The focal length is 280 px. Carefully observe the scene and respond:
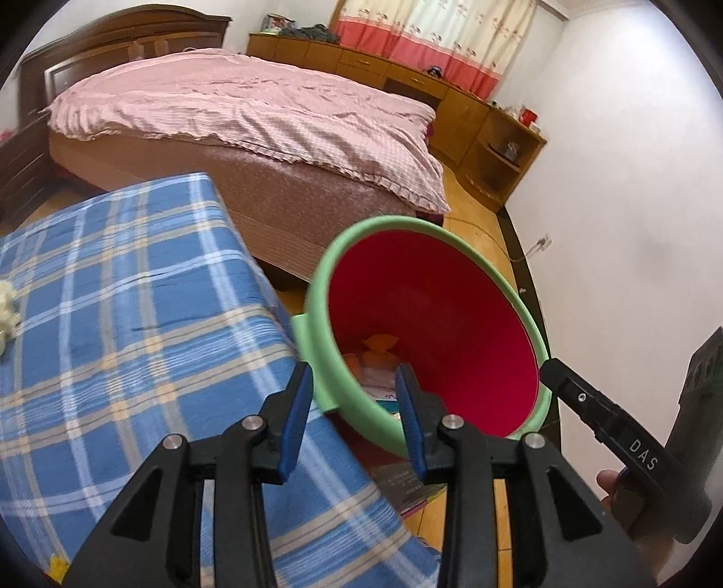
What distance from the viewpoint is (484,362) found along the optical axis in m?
0.319

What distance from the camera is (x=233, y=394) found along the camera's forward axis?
0.512 ft

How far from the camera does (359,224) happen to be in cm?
25.1

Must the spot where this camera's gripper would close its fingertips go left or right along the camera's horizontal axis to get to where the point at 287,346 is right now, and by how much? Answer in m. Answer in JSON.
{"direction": "left", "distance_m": 0.051}

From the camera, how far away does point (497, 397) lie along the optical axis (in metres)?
0.268

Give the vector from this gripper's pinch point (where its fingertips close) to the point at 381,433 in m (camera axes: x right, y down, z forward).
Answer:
(0.014, 0.047, 0.025)

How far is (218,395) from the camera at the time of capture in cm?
15.2

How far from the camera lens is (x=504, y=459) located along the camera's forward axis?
64 millimetres

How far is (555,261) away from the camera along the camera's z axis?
119.9cm

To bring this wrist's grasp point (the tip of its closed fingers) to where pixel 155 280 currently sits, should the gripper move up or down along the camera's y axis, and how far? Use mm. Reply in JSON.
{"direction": "up", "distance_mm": 50}

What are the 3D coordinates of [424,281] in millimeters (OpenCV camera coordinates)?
(83, -22, 340)

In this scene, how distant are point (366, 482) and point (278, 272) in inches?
28.46

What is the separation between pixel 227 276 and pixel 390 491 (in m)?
0.360

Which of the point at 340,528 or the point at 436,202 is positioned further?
the point at 436,202

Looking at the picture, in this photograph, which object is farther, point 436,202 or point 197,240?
point 436,202

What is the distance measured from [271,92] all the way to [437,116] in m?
2.024

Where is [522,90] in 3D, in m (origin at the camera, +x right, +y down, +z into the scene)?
(1.732, -2.211, 1.924)

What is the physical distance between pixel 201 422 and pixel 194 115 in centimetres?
85.3

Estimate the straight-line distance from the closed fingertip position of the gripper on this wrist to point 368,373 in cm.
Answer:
29.9

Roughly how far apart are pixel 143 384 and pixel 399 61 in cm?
326.5

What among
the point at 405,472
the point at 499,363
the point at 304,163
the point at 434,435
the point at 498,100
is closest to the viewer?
the point at 434,435

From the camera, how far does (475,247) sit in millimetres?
1575

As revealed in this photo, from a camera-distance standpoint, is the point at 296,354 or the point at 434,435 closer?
the point at 434,435

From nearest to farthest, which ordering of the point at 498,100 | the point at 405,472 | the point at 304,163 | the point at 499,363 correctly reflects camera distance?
the point at 499,363 < the point at 405,472 < the point at 304,163 < the point at 498,100

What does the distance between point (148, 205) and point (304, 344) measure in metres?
0.239

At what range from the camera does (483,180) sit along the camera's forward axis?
214.1 cm

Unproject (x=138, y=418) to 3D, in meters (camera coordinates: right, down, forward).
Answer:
(-0.137, 0.074, 0.121)
